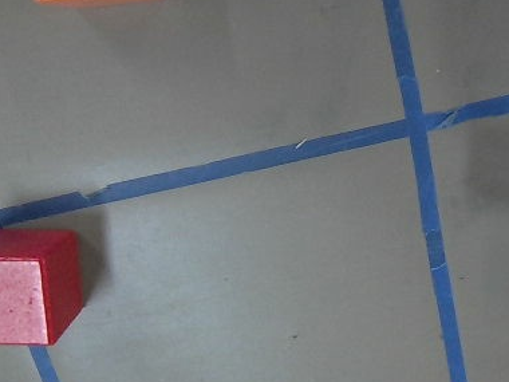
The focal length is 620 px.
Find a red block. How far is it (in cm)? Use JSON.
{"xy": [14, 278], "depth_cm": 31.1}
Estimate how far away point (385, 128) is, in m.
0.34
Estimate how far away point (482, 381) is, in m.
0.39
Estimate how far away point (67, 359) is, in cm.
37.9
